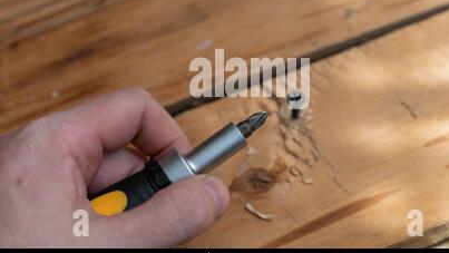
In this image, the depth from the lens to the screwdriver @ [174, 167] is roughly 0.596 metres.
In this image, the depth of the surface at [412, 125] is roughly 0.682 metres.
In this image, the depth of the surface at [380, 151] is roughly 0.672 metres.
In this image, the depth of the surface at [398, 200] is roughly 0.656 metres.
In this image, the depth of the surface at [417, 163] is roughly 0.669 metres.
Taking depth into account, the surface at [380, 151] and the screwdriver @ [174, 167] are 0.143 metres apart.
